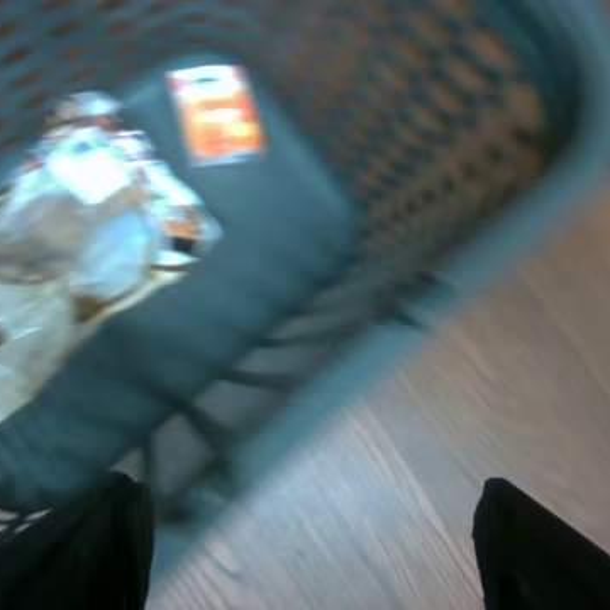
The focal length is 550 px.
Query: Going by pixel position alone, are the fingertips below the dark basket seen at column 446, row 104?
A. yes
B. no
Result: A
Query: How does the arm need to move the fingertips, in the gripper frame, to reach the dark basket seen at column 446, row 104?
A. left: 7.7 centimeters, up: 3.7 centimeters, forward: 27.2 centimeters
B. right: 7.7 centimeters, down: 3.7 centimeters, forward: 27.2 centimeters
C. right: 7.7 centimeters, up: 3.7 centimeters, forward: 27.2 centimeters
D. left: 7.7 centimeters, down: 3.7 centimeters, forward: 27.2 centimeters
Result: C
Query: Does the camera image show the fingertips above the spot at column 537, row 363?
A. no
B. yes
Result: A
